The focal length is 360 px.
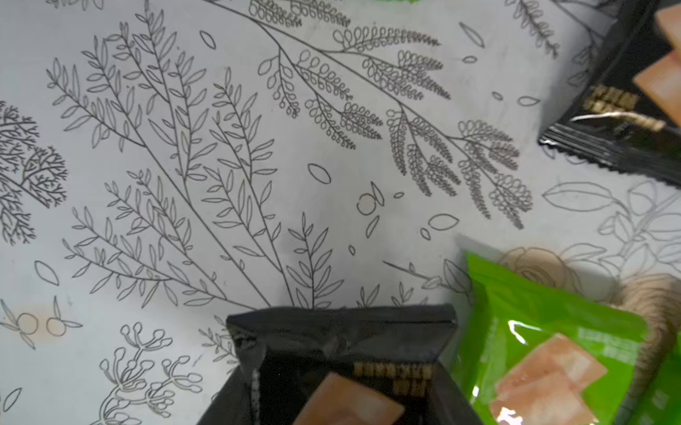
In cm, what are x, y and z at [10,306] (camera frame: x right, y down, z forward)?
(-10.5, 2.7, 11.4)

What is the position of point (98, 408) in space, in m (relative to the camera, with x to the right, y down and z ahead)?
(-0.080, 0.060, 0.123)

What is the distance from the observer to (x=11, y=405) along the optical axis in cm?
12.2

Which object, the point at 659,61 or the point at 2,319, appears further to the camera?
the point at 2,319

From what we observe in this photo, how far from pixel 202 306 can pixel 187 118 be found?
0.055 meters

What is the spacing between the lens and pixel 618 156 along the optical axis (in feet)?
0.324

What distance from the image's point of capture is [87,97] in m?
0.099

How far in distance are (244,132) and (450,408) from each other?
81mm

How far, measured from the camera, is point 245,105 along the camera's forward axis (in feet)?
0.330

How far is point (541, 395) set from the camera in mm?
107

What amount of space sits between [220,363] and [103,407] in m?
0.043

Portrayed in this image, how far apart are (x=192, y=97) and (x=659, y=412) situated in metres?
0.163

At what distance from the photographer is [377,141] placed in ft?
0.340

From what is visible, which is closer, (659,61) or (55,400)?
(659,61)

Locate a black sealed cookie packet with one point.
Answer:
(339, 403)

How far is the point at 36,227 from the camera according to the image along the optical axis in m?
0.108

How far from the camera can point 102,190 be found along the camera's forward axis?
106 mm
